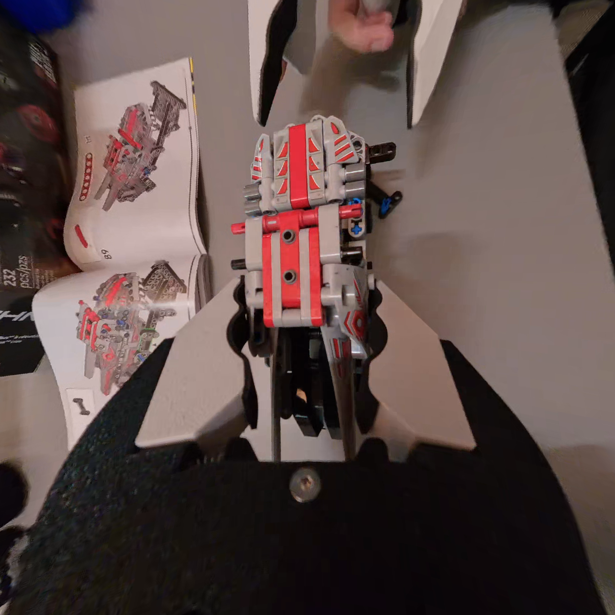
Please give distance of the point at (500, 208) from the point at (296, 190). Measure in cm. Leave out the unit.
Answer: 18
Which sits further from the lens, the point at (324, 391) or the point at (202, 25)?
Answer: point at (202, 25)
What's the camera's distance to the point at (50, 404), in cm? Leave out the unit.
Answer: 25
